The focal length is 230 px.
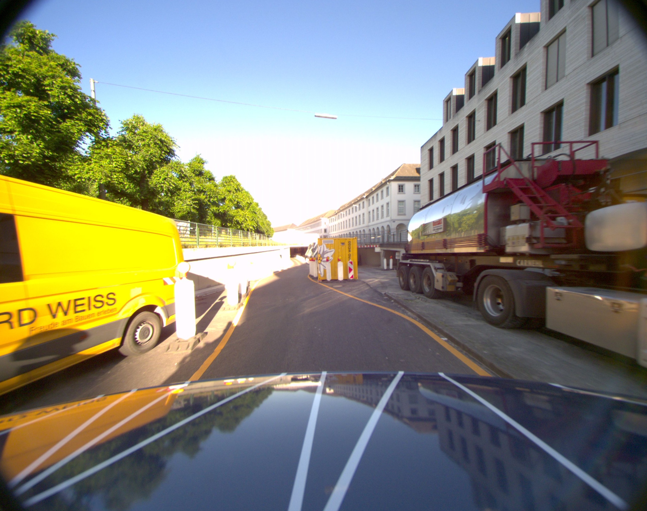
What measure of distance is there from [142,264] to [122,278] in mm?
453

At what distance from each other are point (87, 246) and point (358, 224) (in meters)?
61.4

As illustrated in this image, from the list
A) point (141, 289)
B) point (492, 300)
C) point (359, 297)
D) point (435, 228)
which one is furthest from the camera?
point (359, 297)

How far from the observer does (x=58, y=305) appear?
2675mm

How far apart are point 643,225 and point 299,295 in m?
8.81

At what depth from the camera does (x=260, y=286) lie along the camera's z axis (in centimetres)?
1356

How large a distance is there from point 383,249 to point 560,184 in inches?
978

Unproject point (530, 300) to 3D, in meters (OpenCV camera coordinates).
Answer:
(3.24, 0.66, 3.57)

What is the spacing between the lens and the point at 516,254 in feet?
13.0

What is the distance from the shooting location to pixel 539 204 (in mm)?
3979

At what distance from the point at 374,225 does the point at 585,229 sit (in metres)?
49.0

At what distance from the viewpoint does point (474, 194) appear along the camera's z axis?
545 centimetres

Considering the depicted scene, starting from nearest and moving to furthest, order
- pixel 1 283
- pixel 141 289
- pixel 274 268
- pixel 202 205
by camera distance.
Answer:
pixel 1 283 → pixel 141 289 → pixel 202 205 → pixel 274 268

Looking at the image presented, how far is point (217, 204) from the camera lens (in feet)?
95.0

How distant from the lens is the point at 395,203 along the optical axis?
135 feet

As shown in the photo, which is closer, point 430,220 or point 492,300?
point 492,300

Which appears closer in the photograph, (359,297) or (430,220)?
(430,220)

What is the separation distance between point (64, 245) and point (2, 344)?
46.5 inches

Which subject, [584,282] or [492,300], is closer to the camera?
[584,282]

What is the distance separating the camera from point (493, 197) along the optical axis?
464 cm

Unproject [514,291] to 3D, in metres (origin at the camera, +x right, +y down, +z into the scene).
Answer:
(3.19, 0.57, 3.83)

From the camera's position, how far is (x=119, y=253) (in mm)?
3544

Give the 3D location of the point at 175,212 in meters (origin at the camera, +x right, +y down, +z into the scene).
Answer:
(-19.86, -6.06, 30.24)
